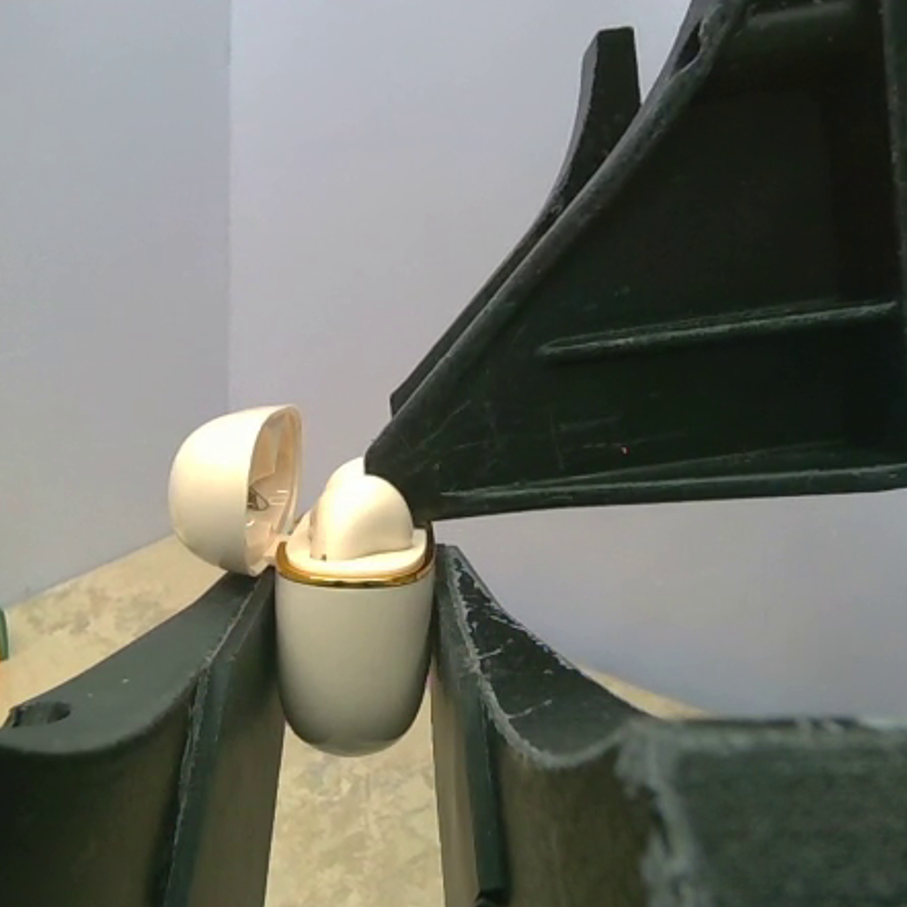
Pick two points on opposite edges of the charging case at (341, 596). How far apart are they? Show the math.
Physical span ~ 5.0 cm
Opposite edges: (233, 415), (414, 718)
Span in pixels = sqrt((414 - 233)**2 + (718 - 415)**2) = 353 px
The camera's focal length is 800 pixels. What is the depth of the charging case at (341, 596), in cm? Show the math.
Distance = focal length * physical span / span in pixels = 800 * 5.0 / 353 = 11.3 cm
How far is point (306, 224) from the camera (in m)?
0.829
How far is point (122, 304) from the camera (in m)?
0.779
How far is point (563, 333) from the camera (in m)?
0.121
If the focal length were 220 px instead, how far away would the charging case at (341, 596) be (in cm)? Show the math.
Distance = focal length * physical span / span in pixels = 220 * 5.0 / 353 = 3.1 cm
